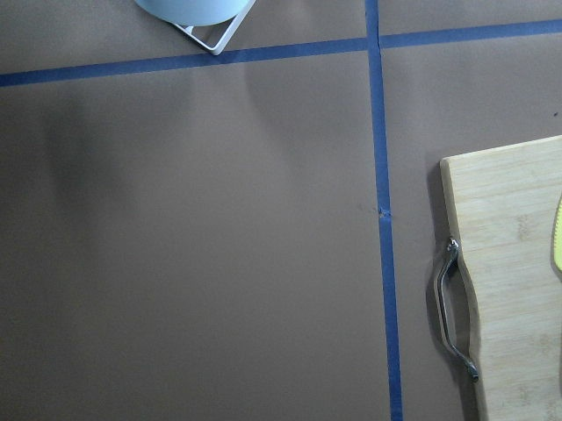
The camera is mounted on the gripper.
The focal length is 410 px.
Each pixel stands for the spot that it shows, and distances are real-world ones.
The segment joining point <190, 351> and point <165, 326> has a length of one inch.
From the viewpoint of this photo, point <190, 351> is thirteen inches away.
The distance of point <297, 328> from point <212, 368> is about three inches.
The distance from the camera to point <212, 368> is thirteen inches.
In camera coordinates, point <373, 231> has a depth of thirteen inches.
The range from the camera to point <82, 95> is thirteen inches.
